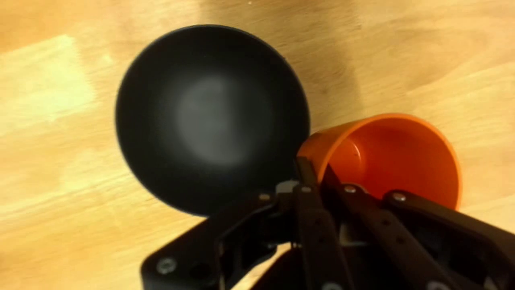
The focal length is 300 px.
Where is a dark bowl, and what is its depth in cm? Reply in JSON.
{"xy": [213, 114], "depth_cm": 32.1}
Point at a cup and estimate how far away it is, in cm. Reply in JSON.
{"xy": [387, 153], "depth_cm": 20.1}
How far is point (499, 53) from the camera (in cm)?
31.4
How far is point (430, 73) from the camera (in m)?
0.32
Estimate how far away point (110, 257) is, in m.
0.36
